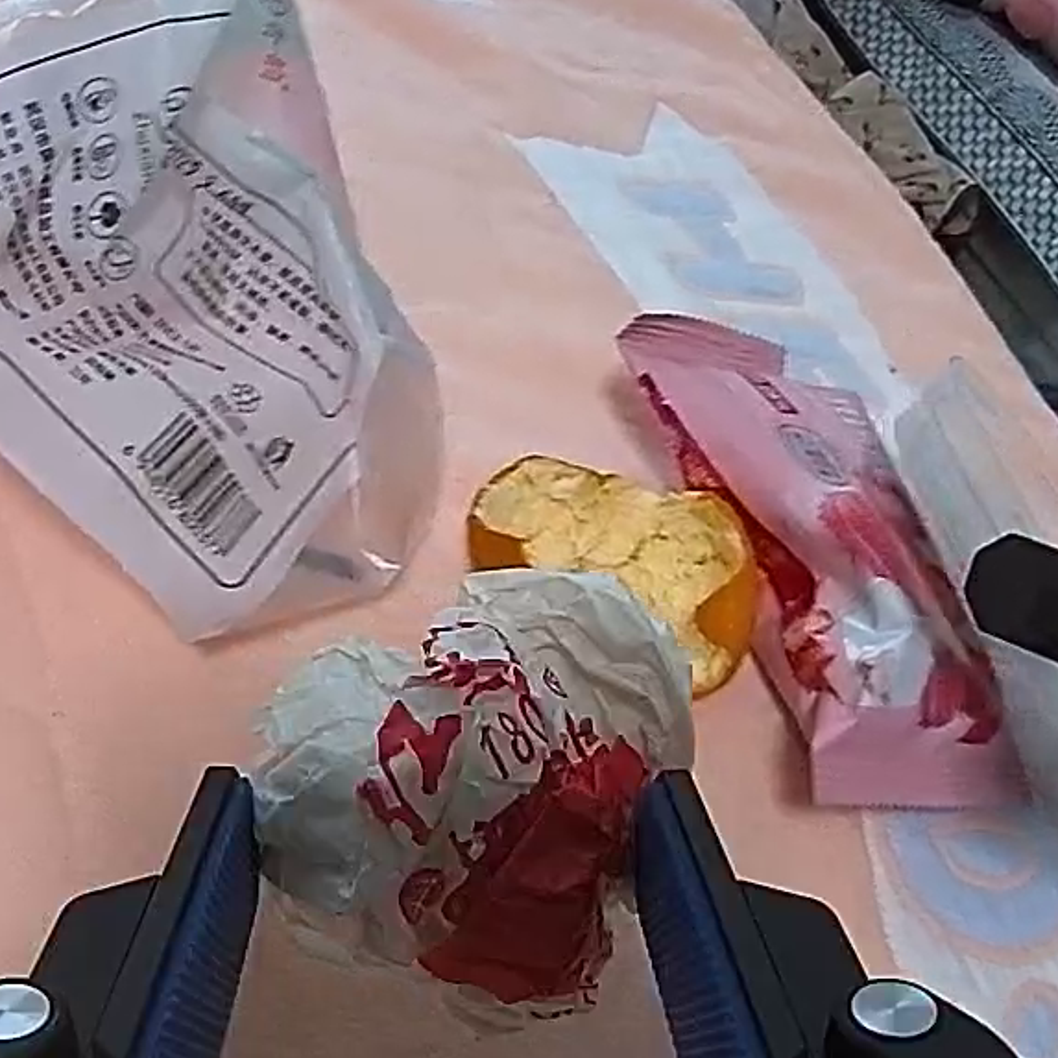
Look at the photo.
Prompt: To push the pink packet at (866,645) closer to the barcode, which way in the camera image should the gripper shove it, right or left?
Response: Left.

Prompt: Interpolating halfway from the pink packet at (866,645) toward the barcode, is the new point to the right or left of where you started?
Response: Left.

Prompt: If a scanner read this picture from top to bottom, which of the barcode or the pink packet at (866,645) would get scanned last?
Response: The pink packet.

